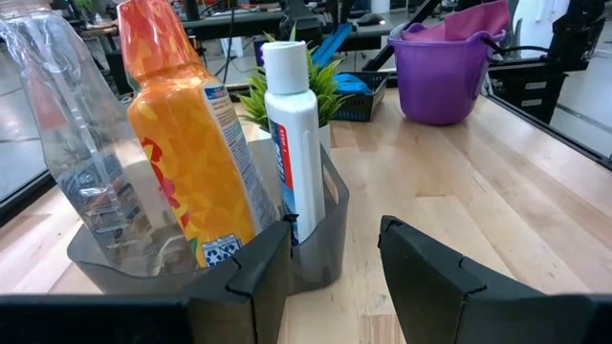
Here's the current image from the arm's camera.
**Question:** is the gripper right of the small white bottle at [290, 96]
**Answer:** yes

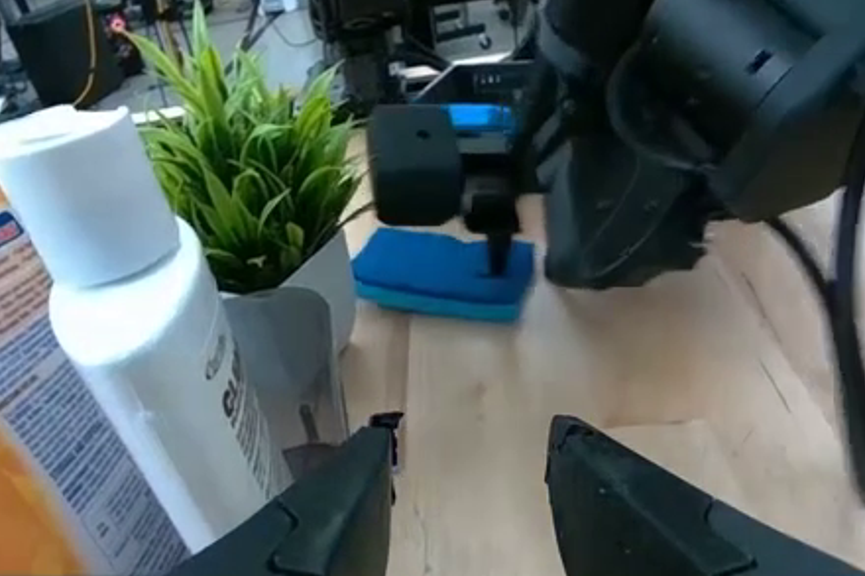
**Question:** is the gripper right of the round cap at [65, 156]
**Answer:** yes

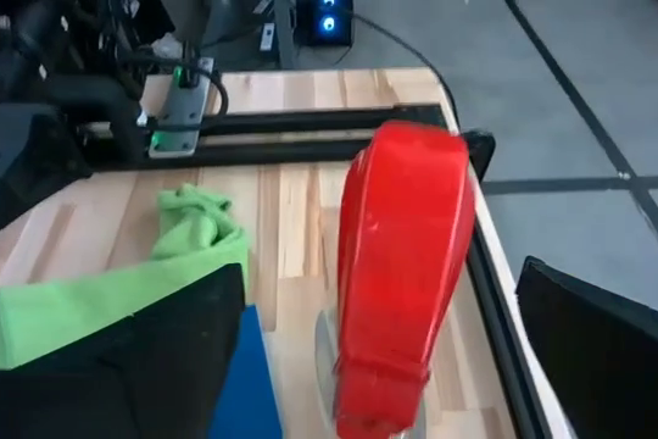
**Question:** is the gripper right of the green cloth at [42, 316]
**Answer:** yes

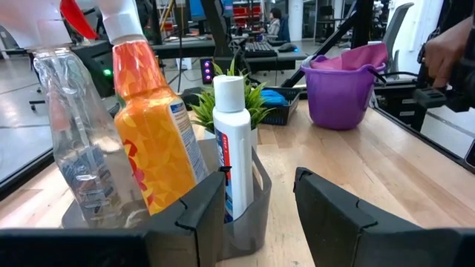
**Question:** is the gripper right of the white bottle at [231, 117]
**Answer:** yes

